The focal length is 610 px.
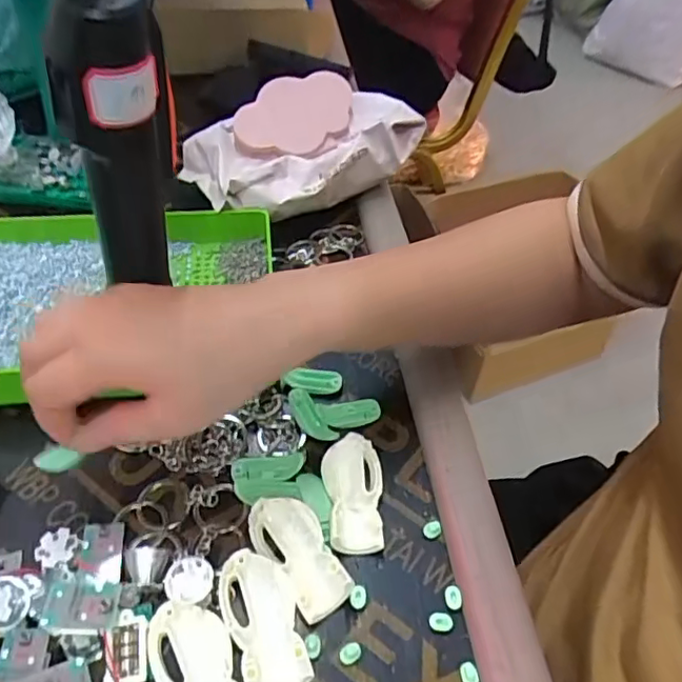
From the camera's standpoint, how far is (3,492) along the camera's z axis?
13.38 inches

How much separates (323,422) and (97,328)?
5.91 inches

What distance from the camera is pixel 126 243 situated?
302mm

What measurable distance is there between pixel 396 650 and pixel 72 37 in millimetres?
296

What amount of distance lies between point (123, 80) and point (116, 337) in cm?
10.7

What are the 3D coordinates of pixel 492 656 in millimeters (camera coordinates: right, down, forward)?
(70, 147, 282)

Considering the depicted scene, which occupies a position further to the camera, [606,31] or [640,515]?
[606,31]

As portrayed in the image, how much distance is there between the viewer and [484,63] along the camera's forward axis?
1.231m

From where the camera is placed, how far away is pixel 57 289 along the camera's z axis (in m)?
0.420

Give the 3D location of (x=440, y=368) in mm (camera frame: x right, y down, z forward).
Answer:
(64, 18, 392)

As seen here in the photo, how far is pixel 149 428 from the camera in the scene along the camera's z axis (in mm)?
277

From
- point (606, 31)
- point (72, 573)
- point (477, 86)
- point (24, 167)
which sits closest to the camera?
point (72, 573)

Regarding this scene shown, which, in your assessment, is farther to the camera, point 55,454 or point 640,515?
point 640,515

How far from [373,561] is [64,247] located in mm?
308

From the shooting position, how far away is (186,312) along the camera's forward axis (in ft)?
0.923

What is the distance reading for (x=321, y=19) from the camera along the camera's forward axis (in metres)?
0.670

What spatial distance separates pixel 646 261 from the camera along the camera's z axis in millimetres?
309

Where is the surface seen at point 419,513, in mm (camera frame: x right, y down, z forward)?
(44, 97, 341)

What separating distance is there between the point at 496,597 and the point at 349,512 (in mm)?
87

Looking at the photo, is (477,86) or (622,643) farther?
(477,86)

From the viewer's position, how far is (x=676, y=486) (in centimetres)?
30.1

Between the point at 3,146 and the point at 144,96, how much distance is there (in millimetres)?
304

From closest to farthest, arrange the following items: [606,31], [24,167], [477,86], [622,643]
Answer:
[622,643]
[24,167]
[477,86]
[606,31]
